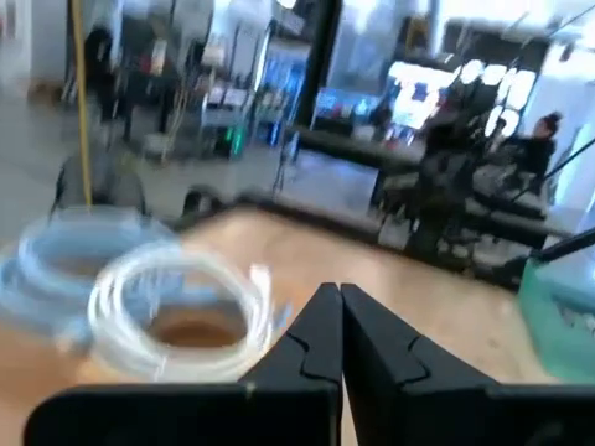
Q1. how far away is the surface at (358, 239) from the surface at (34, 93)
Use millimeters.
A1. 4929 millimeters

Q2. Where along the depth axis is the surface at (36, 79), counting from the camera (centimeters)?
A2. 435.1 centimeters

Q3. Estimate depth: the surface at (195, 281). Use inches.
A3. 14.4 inches

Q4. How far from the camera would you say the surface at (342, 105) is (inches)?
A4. 44.7 inches

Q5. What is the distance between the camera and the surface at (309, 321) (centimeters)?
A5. 8.1 centimeters

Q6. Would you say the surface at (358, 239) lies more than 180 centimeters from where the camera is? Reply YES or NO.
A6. NO

